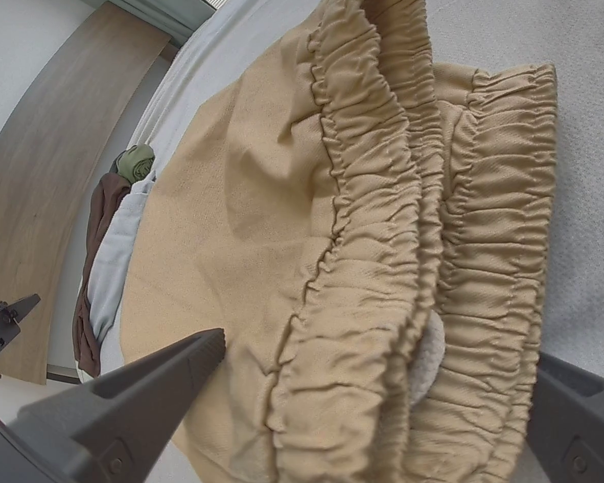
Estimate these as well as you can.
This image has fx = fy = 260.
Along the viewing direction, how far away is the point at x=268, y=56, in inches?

Roughly 5.4 in.

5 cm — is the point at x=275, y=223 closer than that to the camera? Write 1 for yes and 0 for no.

0

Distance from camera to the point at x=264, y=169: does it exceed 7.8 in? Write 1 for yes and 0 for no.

0

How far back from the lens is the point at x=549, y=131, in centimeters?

That's 5.0 cm.

